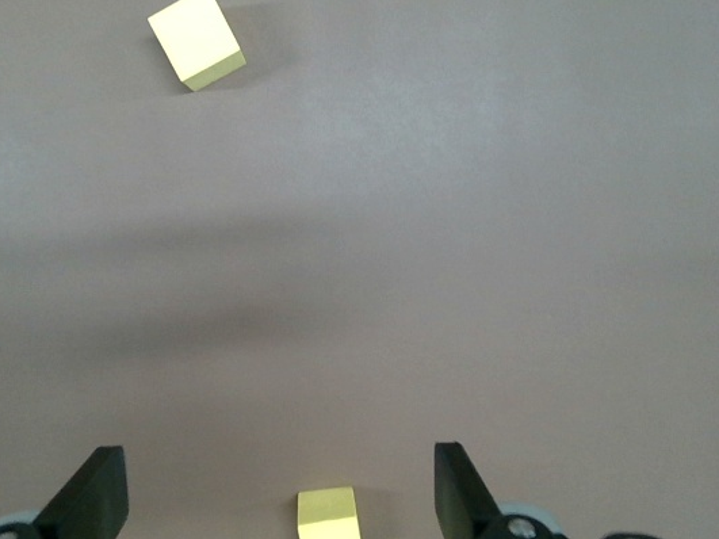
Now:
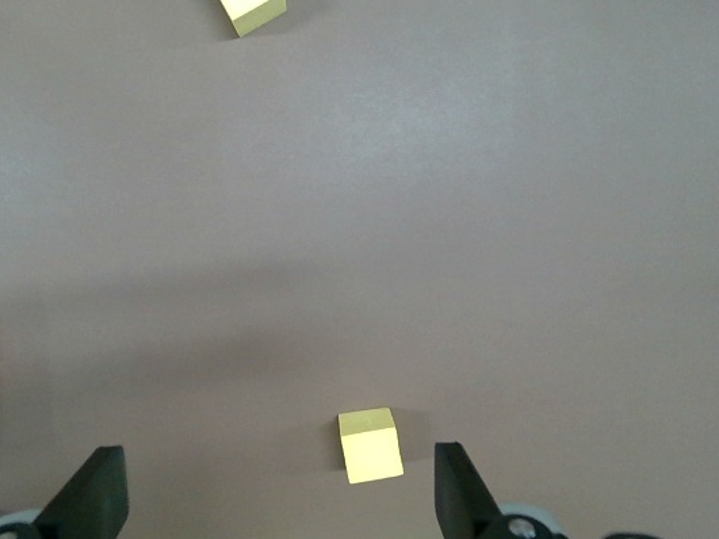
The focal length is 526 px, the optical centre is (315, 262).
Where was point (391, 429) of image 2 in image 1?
[352, 518]
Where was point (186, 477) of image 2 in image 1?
out of view
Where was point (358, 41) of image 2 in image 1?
[324, 99]
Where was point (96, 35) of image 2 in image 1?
[35, 86]
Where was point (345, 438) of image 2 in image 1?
[303, 526]
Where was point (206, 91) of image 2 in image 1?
[157, 149]
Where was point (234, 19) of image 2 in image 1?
[185, 79]
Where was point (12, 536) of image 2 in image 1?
on the gripper
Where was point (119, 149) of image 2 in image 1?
[62, 210]
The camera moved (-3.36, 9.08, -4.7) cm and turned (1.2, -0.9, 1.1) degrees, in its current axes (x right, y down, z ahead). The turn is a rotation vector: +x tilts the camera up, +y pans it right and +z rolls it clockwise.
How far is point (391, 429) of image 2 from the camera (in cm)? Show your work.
Same point in image 1: (352, 518)
Lens distortion: small
Without the rotation = (352, 518) rotated by (-1.2, 0.9, -1.1) degrees = (366, 531)
Parallax in y = 531 - 429 = 102 px
Pixels from centre = 531 - 262 = 269 px
Depth = (focal length · move down - pixels from centre · move ahead) / parallax = (526 · 9.08 - 269 · (-4.7)) / 102 = (4776.08 - (-1264.3)) / 102 = 6040.38 / 102 = 59.2 cm
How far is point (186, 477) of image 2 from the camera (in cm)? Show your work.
Same point in image 1: out of view, so can't triangulate
Estimated depth ≈ 65.2 cm
